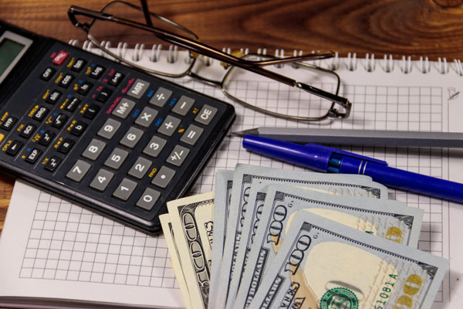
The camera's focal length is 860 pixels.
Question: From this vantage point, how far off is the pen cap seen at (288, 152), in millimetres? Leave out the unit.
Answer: 381

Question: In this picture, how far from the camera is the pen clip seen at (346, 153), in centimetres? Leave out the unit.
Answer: 38.1

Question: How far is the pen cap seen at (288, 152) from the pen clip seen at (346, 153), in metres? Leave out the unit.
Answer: 0.026

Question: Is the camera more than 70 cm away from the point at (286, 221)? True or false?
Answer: false

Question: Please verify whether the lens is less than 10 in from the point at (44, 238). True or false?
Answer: false

